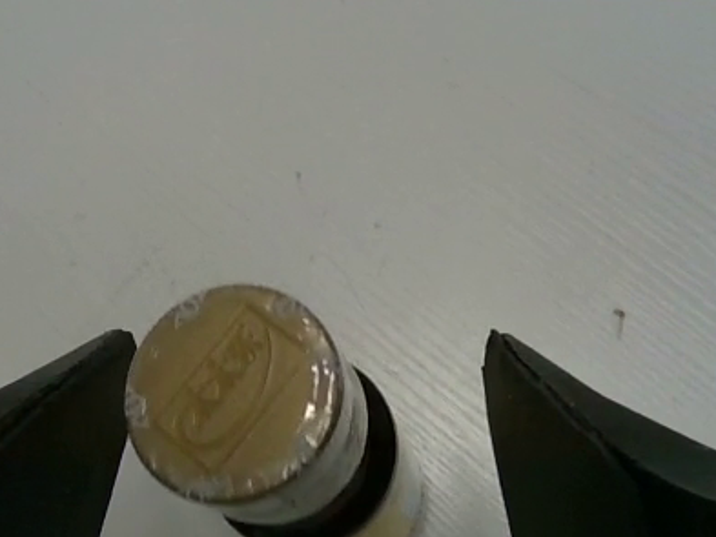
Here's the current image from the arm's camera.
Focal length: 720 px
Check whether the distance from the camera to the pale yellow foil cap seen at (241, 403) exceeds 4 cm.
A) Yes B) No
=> A)
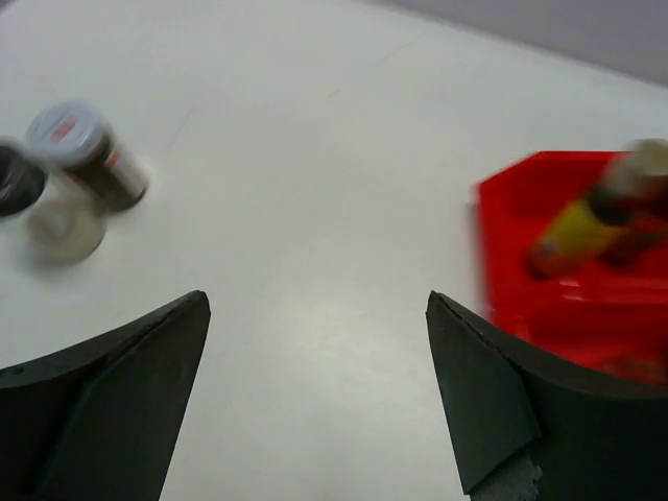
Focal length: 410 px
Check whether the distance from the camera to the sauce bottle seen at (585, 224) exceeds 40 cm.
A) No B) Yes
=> A)
